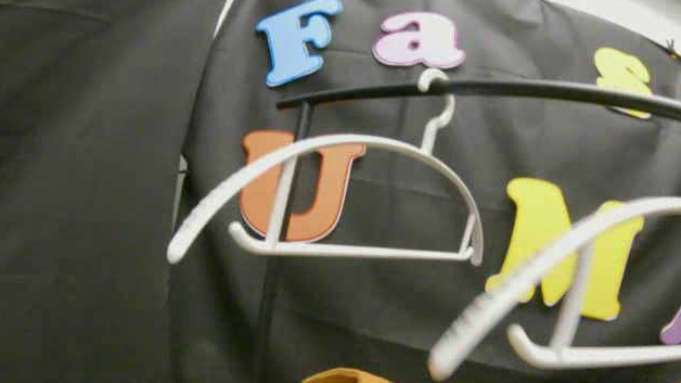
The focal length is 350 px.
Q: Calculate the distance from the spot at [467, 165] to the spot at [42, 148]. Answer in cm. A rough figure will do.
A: 87 centimetres
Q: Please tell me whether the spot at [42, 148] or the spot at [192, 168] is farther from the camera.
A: the spot at [192, 168]
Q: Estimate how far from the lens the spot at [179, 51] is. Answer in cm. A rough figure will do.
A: 77 centimetres
